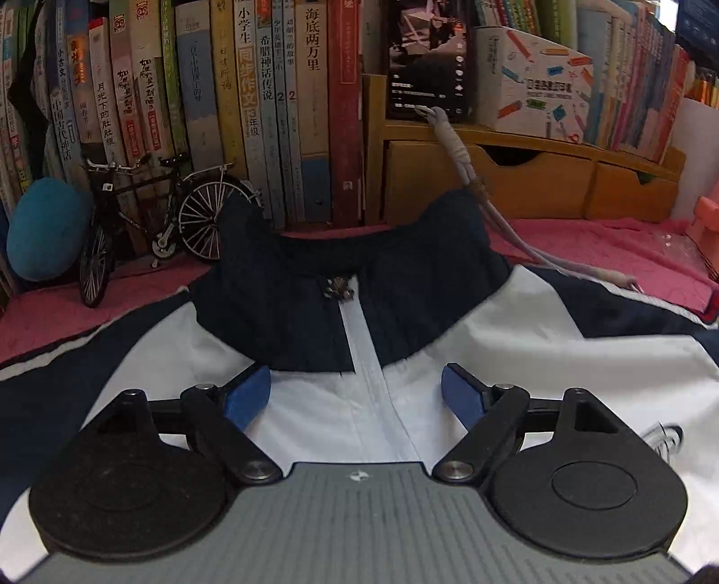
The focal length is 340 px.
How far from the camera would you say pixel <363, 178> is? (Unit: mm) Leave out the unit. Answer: 241
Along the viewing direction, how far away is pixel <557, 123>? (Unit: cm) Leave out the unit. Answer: 24
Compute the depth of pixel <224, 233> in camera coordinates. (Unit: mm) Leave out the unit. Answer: 169
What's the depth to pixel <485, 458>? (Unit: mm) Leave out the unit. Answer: 63
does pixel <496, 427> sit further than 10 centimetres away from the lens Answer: no
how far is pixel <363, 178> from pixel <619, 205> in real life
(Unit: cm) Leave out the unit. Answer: 32
